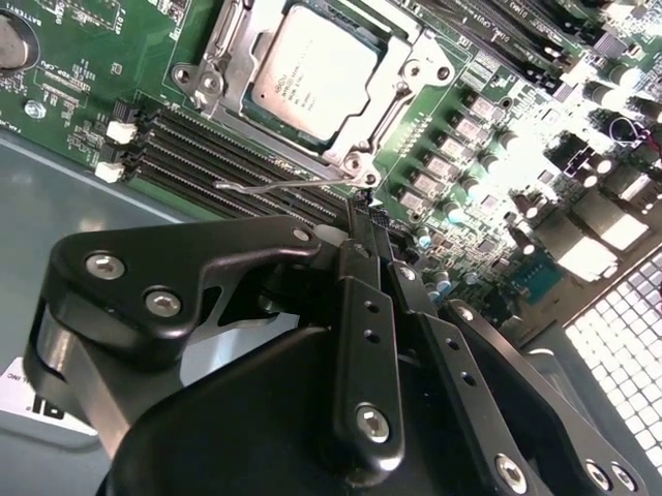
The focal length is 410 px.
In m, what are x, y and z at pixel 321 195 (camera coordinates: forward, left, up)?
(0.201, 0.004, 0.025)

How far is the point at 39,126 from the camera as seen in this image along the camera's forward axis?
0.603 ft

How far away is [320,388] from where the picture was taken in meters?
0.074

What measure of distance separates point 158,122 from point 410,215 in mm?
126

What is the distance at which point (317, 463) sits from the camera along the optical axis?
6.1 centimetres

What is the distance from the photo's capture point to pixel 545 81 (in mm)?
159

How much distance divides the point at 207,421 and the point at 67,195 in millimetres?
162

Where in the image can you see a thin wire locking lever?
(280,185)

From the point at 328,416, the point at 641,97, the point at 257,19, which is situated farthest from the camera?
the point at 641,97

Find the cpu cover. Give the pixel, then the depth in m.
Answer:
(414, 75), 0.167 m

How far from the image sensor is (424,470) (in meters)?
0.066

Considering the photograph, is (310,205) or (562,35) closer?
(562,35)

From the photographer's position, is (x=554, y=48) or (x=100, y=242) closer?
(x=100, y=242)

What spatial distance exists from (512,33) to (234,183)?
135 mm

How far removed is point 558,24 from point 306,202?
12.8cm

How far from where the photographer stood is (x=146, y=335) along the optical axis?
65 millimetres

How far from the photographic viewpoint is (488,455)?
0.211 ft

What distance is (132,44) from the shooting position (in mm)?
166

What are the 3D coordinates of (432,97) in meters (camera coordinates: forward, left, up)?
(0.177, -0.045, 0.064)
